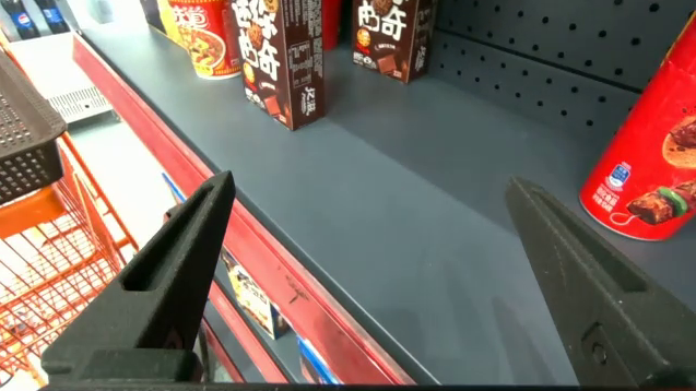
depth from camera for the surface at [459, 268]
(A) 506 mm
(B) 251 mm
B

Seen from the camera, which is farther off, the surface at [61, 130] or the surface at [141, 40]?
(A) the surface at [141, 40]
(B) the surface at [61, 130]
A

How far is it from the surface at [611, 367] over to the surface at [175, 60]?
(A) 566 mm
(B) 1165 mm
A

Tell me whether the surface at [175, 60] is closer to the camera than the surface at [554, 354].
(A) Yes
(B) No
B

